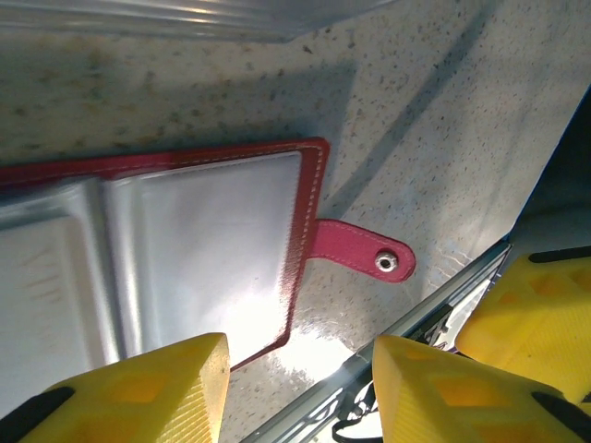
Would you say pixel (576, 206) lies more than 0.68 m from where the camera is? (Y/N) N
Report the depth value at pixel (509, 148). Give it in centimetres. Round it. 32 cm
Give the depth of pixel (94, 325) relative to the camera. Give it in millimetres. 95 mm
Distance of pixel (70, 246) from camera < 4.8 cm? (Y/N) N
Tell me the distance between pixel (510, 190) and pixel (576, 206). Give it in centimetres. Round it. 20 cm
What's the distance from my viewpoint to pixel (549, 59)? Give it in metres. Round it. 0.28 m
